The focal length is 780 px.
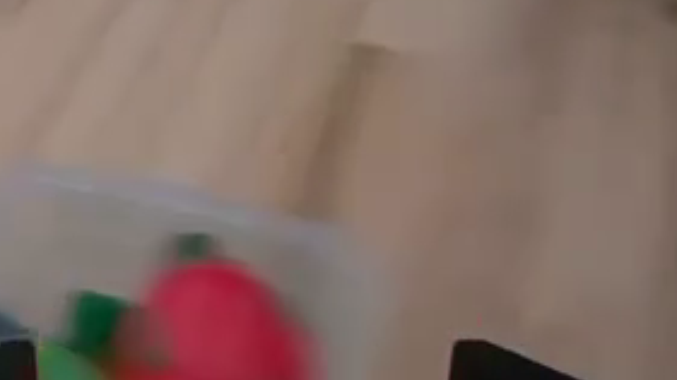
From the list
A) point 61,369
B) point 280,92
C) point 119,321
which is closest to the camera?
point 61,369

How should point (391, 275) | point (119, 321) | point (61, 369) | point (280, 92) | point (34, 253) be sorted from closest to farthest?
1. point (61, 369)
2. point (119, 321)
3. point (34, 253)
4. point (391, 275)
5. point (280, 92)

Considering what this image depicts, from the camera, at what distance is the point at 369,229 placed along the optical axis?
1.028 feet

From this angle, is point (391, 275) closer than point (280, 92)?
Yes

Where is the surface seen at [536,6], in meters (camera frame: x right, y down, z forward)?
(0.086, -0.082, 0.382)

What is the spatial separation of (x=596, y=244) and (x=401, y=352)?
0.086m

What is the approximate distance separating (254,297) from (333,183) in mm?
140

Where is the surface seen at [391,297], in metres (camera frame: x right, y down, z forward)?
(0.019, 0.040, 0.298)

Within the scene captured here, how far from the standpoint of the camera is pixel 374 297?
0.297 meters

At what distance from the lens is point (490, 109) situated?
0.349 metres

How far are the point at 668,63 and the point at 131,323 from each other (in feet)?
0.892

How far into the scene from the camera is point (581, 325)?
29.5cm

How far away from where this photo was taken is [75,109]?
34.0 centimetres

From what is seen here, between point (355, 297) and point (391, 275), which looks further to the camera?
point (391, 275)

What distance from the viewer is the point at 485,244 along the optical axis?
0.312m

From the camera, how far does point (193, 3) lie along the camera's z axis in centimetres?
38.1

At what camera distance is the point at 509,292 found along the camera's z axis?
301 mm

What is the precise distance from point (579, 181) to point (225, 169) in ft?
0.457

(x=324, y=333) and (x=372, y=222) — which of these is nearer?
(x=324, y=333)

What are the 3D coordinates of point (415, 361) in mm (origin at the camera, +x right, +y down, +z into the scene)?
(26, 61, 283)

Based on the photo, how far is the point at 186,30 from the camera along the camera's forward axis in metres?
0.370

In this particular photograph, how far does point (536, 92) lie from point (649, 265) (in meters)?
0.087

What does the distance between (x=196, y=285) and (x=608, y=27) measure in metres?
0.260
